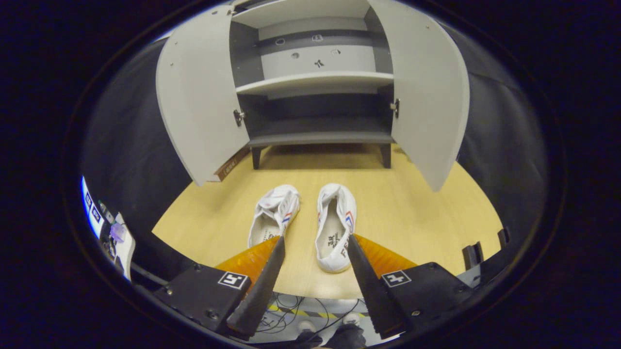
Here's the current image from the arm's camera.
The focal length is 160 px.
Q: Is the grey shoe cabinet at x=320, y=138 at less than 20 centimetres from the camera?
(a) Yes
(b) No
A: b
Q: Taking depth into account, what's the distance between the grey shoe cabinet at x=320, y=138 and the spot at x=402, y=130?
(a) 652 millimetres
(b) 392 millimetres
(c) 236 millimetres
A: c
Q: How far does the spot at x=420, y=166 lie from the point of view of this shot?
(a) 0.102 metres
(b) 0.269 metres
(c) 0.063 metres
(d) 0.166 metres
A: b
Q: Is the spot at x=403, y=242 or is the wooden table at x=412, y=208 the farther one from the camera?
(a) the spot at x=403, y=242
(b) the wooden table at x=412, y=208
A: b
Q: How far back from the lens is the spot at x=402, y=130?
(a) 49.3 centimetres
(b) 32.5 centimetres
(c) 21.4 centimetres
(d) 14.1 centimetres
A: b
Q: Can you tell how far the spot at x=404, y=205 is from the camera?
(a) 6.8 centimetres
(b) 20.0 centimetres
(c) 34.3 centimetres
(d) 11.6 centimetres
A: c
